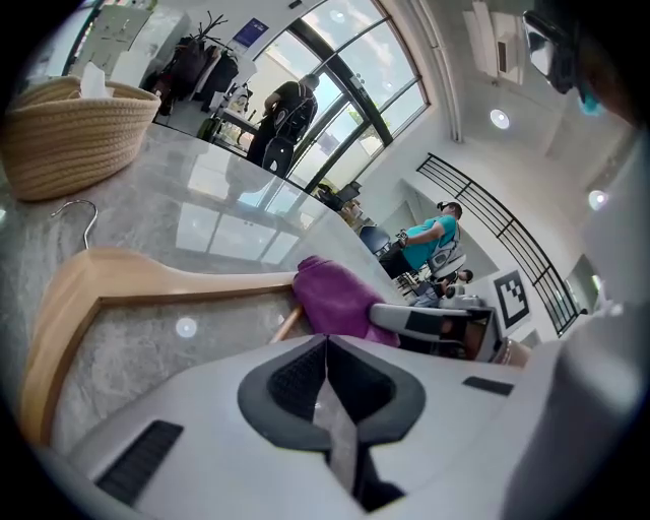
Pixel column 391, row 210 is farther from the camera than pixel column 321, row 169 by 1.69 m.
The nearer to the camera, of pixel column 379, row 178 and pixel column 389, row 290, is pixel column 389, row 290.
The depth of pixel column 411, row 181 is 4.04 m.
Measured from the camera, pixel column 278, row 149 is 1.24 m away.
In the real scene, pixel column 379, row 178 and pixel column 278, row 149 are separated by 3.48 m, point to point.
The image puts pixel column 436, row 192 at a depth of 3.64 m.
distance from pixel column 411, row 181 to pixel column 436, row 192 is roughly 0.82 m
